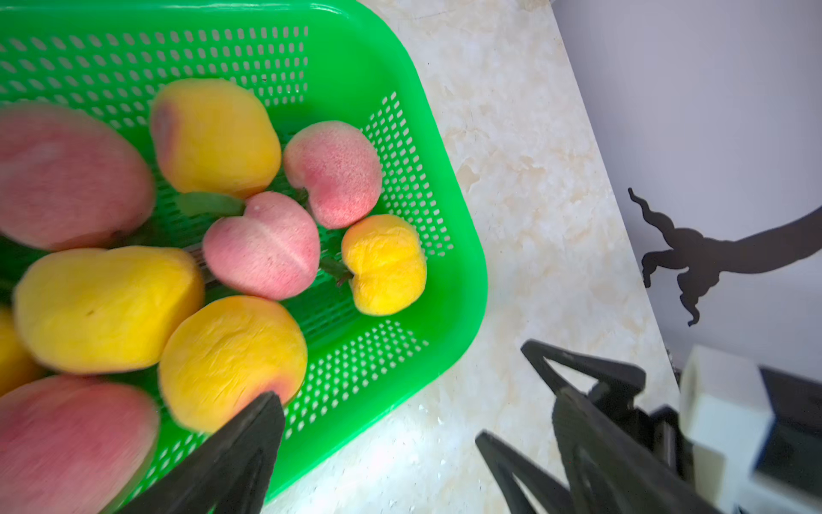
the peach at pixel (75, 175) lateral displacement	Left by 16.6 centimetres
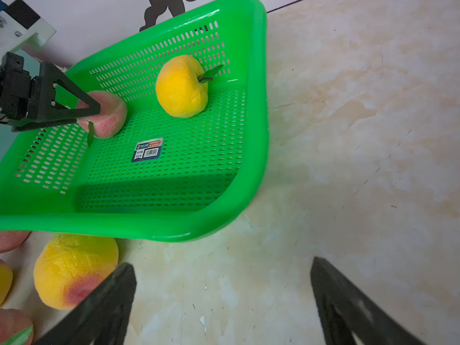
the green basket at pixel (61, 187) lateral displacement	Left by 26.1 centimetres
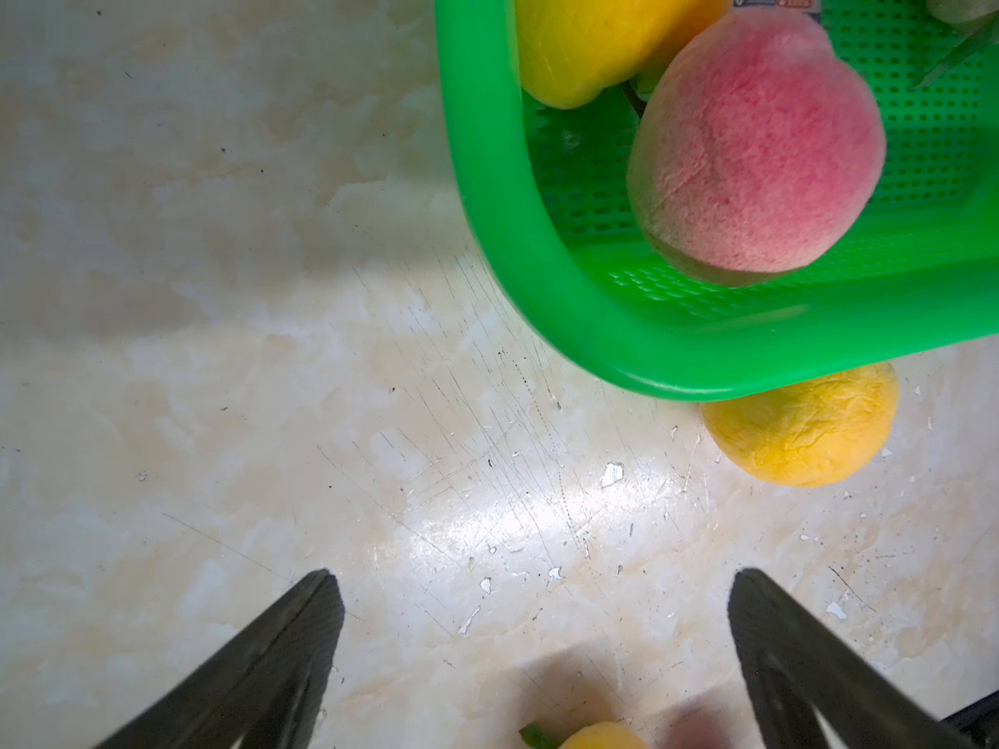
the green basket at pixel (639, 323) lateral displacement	Right by 2.7 centimetres
